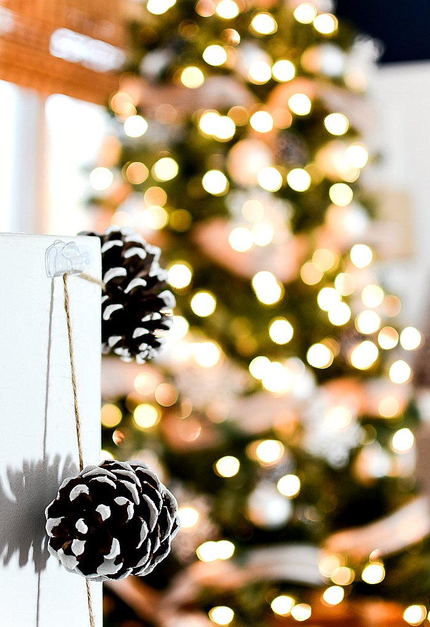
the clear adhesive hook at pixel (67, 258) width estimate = 1.3 cm
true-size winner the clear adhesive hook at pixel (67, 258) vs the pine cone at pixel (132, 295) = the pine cone
